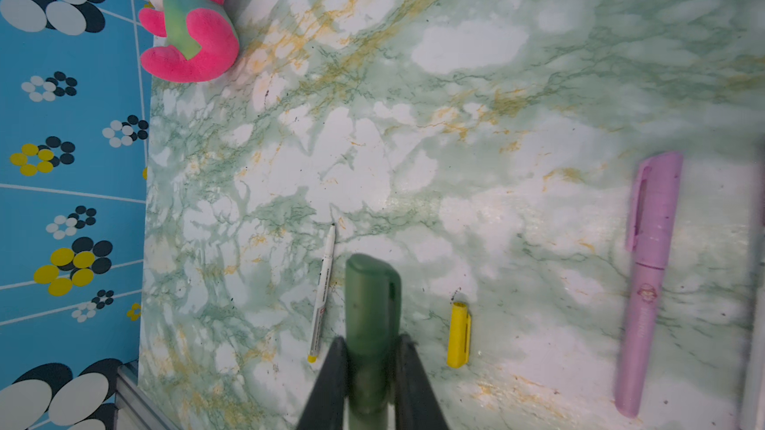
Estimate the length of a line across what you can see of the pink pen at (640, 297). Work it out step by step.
Actual size ≈ 13.6 cm
Edges: (625, 415), (660, 154)
Apparent size = √((660 − 625)² + (415 − 154)²) = 263 px
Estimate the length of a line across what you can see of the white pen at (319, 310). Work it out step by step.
Actual size ≈ 13.2 cm
Edges: (311, 362), (333, 222)
Apparent size = √((333 − 311)² + (362 − 222)²) = 142 px
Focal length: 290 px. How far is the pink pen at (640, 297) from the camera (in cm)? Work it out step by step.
Depth = focal length × actual size ÷ apparent size = 290 × 13.6 ÷ 263 = 15.0 cm
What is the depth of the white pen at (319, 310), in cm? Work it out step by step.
Depth = focal length × actual size ÷ apparent size = 290 × 13.2 ÷ 142 = 27.0 cm
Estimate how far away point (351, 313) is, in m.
0.079
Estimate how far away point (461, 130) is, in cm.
22.2
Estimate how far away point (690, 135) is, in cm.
15.6
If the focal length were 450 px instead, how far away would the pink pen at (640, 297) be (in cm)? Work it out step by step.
Depth = focal length × actual size ÷ apparent size = 450 × 13.6 ÷ 263 = 23.3 cm
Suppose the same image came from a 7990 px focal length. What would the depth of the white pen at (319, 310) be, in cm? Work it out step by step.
Depth = focal length × actual size ÷ apparent size = 7990 × 13.2 ÷ 142 = 742.7 cm
